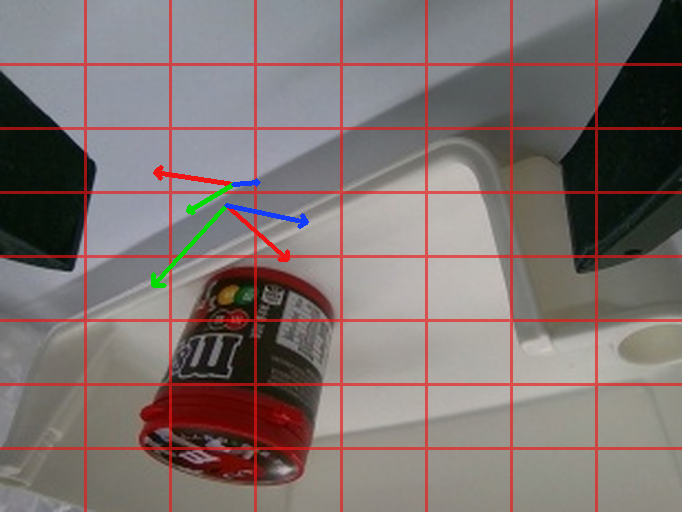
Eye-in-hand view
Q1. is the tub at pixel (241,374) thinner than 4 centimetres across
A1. No.

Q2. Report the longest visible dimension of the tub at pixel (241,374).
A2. Approx. 8.9 centimetres.

